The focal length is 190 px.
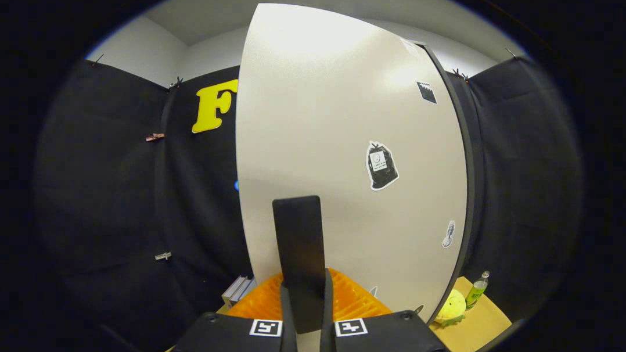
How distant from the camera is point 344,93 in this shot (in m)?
0.186

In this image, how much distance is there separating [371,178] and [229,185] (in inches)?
29.10

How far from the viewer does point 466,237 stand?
24.0cm

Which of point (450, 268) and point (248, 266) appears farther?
point (248, 266)

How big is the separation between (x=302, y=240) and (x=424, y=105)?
0.263 m

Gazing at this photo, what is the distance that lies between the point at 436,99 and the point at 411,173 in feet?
0.562

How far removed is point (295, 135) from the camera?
165 millimetres

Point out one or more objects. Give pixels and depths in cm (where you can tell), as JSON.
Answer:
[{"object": "flat black handle", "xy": [298, 237], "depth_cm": 11.9}, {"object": "white shoe cabinet door", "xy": [341, 121], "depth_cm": 18.2}, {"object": "yellow plush toy", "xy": [450, 306]}, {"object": "small green bottle", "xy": [478, 289]}]

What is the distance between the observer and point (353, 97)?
18.9 cm

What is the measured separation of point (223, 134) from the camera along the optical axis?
795 mm

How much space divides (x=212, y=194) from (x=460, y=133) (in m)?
0.911

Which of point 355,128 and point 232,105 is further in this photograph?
point 232,105

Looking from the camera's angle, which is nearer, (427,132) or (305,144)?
(305,144)

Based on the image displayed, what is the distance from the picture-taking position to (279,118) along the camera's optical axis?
161 mm

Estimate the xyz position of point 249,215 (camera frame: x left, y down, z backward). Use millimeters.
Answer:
(51, 36, -146)

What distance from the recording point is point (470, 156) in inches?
9.63

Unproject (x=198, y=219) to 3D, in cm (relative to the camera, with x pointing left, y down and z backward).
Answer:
(55.0, 22.7, -77.7)

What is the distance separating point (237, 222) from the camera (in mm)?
780
